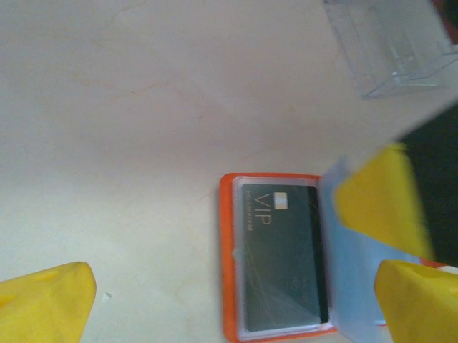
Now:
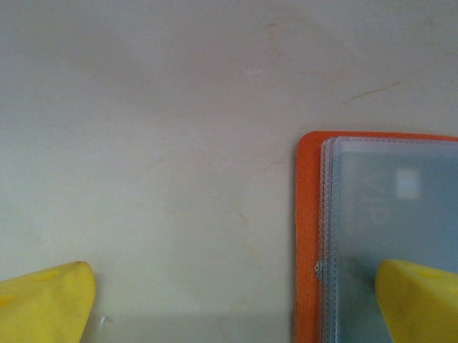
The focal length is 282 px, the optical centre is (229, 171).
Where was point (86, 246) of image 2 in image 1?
[93, 248]
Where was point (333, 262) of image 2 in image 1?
[241, 247]
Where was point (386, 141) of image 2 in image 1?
[267, 177]
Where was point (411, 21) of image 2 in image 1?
[282, 109]
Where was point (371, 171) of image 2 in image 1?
[260, 194]
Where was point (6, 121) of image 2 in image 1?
[44, 175]
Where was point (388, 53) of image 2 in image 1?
[270, 127]
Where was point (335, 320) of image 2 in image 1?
[244, 281]
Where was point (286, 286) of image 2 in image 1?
[216, 265]
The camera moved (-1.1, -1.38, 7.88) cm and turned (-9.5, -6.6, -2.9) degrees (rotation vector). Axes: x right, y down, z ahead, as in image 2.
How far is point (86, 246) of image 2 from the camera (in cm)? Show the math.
Match in image 1: (93, 248)
Lens distortion: small
With the camera's turn undone = (93, 248) rotated by (9.5, 6.6, 2.9) degrees = (132, 192)
Disparity in y = 192 - 246 = -54 px
Pixels from centre = 192 - 171 = 21 px
Depth = (focal length * move down - pixels from centre * move ahead) / disparity = (282 * (-1.38) - 21 * 7.88) / (-54) = (-389.16 - 165.48) / (-54) = -554.64 / (-54) = 10.3 cm
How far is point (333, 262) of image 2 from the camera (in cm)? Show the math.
Match in image 1: (241, 247)
Lens distortion: small
With the camera's turn undone = (241, 247) rotated by (9.5, 6.6, 2.9) degrees = (270, 200)
Disparity in x = 270 - 333 = -63 px
Pixels from centre = 270 - 229 = 41 px
Depth = (focal length * move right - pixels from centre * move ahead) / disparity = (282 * (-1.1) - 41 * 7.88) / (-63) = (-310.2 - 323.08) / (-63) = -633.28 / (-63) = 10.1 cm
